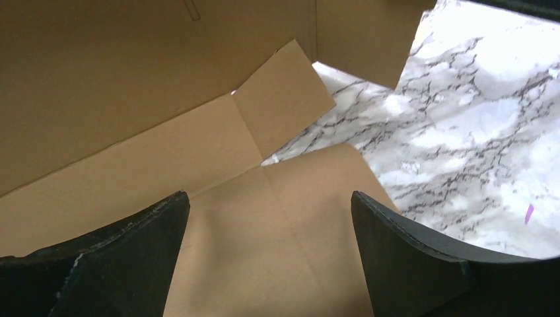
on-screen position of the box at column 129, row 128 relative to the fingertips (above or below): Above
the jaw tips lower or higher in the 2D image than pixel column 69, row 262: Higher
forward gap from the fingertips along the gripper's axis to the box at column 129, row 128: 0.056 meters
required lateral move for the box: Left
